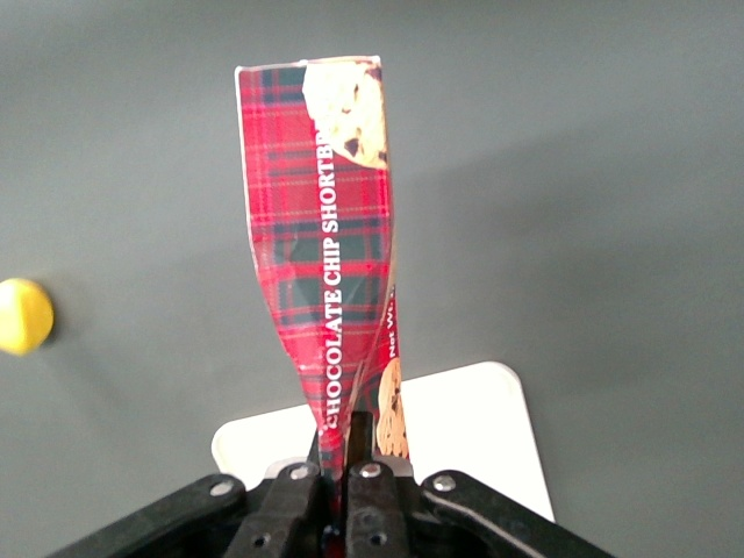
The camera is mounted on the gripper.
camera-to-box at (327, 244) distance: 5 inches
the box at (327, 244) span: 4 inches
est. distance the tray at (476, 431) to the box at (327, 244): 18 inches
